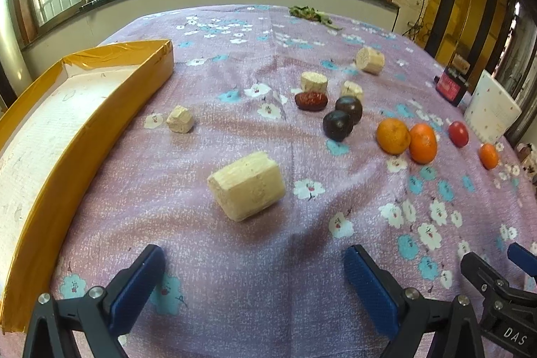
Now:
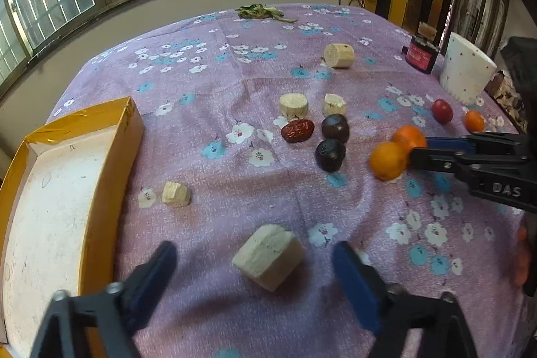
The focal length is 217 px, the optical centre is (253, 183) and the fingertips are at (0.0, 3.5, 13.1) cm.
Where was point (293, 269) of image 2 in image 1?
[267, 204]
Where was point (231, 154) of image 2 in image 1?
[243, 101]
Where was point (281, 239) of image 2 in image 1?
[262, 161]
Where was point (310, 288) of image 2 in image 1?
[280, 232]
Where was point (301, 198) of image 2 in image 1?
[297, 153]
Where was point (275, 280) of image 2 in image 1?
[244, 205]
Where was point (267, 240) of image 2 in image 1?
[249, 159]
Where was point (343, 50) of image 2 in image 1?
[374, 56]
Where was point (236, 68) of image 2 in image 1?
[271, 47]
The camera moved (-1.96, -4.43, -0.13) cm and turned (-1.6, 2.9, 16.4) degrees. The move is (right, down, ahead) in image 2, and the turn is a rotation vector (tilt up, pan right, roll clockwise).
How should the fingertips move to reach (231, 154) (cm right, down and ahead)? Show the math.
Same point in image 1: (243, 101)
Lens distortion: small
Without the rotation = (243, 101) rotated by (1.6, -2.9, -16.4) degrees = (208, 101)
Shift in y = 101 - 154 = -53 px
Pixels from centre = 101 - 183 = -82 px
Depth = (focal length × move down - pixels from centre × move ahead) / shift = (217 × (-4.43) - (-82) × (-0.13)) / (-53) = (-961.31 - 10.66) / (-53) = -971.97 / (-53) = 18.3 cm
Right of the camera = (x - centre x) × depth / focal length = (231 - 253) × 18.3 / 217 = -1.9 cm
Down from the camera = (y - centre y) × depth / focal length = (154 - 183) × 18.3 / 217 = -2.4 cm
Offset = (right, down, depth) - fingertips = (-1.9, -2.4, 18.3) - (0.0, 3.5, 13.1) = (-1.9, -5.9, 5.2) cm
Would closing now pinch that exact spot? no
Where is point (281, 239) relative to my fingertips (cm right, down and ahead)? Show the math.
Same point in image 1: (262, 161)
Lens distortion: small
Without the rotation = (262, 161) rotated by (1.6, -2.9, -16.4) degrees = (244, 155)
Shift in y = 155 - 239 = -84 px
Pixels from centre = 155 - 183 = -28 px
Depth = (focal length × move down - pixels from centre × move ahead) / shift = (217 × (-4.43) - (-28) × (-0.13)) / (-84) = (-961.31 - 3.64) / (-84) = -964.95 / (-84) = 11.5 cm
Right of the camera ≈ 1.6 cm
Down from the camera ≈ 3.1 cm
Offset = (right, down, depth) - fingertips = (1.6, 3.1, 11.5) - (0.0, 3.5, 13.1) = (1.6, -0.4, -1.6) cm
Would closing now pinch that exact spot? yes
